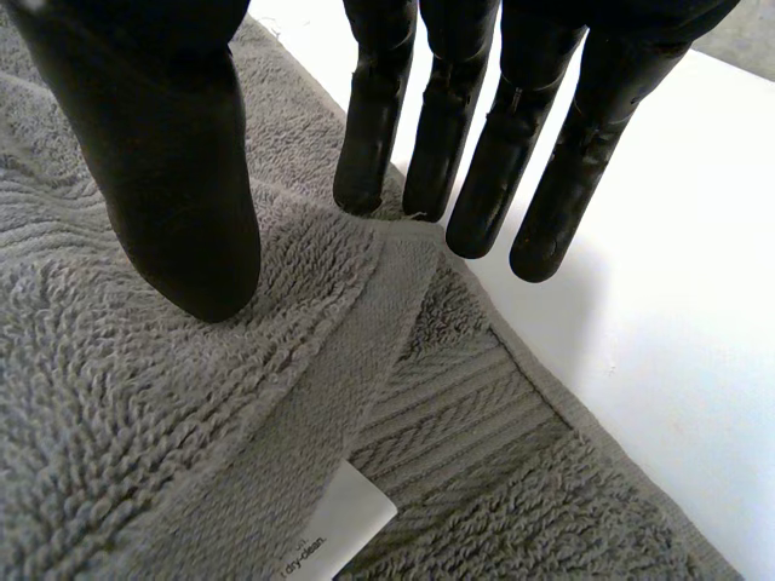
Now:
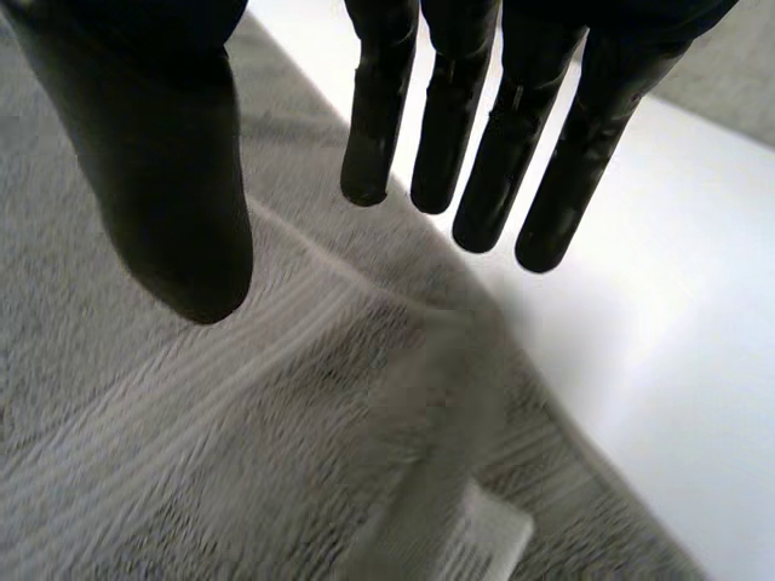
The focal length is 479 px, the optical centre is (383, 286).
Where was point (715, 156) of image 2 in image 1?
[687, 76]
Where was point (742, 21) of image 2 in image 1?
out of view
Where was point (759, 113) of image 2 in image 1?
[734, 30]
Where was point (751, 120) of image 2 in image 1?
[725, 39]
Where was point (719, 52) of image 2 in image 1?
out of view
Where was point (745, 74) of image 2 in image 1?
out of view
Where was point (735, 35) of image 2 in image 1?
out of view
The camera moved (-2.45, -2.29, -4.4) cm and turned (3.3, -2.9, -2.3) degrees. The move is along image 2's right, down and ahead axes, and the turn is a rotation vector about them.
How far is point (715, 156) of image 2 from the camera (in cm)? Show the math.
In image 1: (687, 76)
Lens distortion: small
Corrected for the turn = (687, 76) rotated by (-3.3, 2.9, 2.3) degrees = (722, 114)
Disparity in y = 114 − 156 = -42 px
Pixels from centre = 114 − 286 = -172 px
Depth = (focal length × move down − pixels from centre × move ahead) ÷ disparity = (479 × (-2.29) − (-172) × (-4.4)) ÷ (-42) = (-1096.91 − 756.8) ÷ (-42) = -1853.71 ÷ (-42) = 44.1 cm
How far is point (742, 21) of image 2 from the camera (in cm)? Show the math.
In image 1: out of view, so can't triangulate
Depth ≈ 45.8 cm
